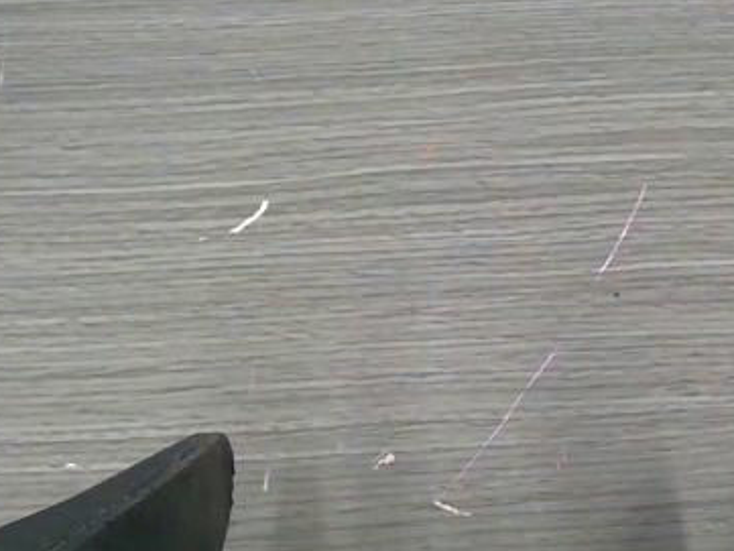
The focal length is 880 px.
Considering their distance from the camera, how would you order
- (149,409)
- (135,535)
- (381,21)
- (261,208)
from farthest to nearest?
(381,21) → (261,208) → (149,409) → (135,535)

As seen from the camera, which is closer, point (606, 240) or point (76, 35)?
point (606, 240)

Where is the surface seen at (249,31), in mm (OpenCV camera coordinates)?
(-31, -67, 258)

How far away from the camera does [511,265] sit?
0.21 metres

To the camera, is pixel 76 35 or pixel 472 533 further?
pixel 76 35

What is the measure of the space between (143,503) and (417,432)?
0.09 meters

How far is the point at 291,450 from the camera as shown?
0.638 feet

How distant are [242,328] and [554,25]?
12.1cm

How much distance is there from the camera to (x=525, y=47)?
9.61 inches

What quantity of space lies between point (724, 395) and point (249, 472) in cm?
10.7

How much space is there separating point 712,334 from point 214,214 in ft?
0.41

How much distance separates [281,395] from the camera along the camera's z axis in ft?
0.66

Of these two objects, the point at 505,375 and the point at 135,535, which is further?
the point at 505,375

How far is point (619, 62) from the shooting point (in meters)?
0.24

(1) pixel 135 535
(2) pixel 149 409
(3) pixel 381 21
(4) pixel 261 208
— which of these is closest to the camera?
(1) pixel 135 535

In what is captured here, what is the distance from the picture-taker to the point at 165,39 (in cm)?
26.0

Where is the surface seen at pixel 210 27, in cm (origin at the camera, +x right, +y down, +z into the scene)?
(-4.2, -6.9, 26.0)

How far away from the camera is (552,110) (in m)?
0.23

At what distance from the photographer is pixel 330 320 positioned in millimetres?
209

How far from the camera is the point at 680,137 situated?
0.22 meters

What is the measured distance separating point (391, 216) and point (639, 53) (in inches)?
3.32

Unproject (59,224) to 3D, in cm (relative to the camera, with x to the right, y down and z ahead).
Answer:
(-7.4, -1.2, 23.2)

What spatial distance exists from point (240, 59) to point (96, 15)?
0.05 meters
